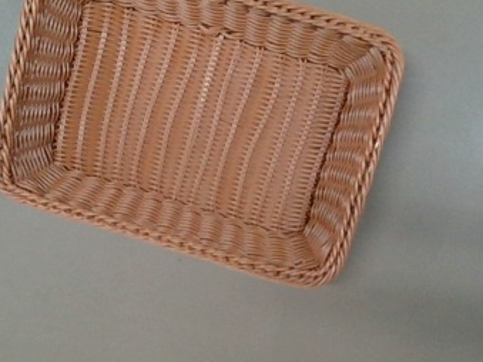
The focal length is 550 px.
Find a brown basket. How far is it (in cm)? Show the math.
Pixel: (194, 113)
Opposite edges: (12, 58), (373, 168)
Span in pixels = √((373 - 12)² + (168 - 58)²) = 377 px
True span ≈ 34.4 cm
Distance from the camera = focal length × true span / span in pixels = 550 × 34.4 / 377 = 50.2 cm
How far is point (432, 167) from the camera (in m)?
0.56
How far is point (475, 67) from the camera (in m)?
0.54
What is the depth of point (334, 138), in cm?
55.2
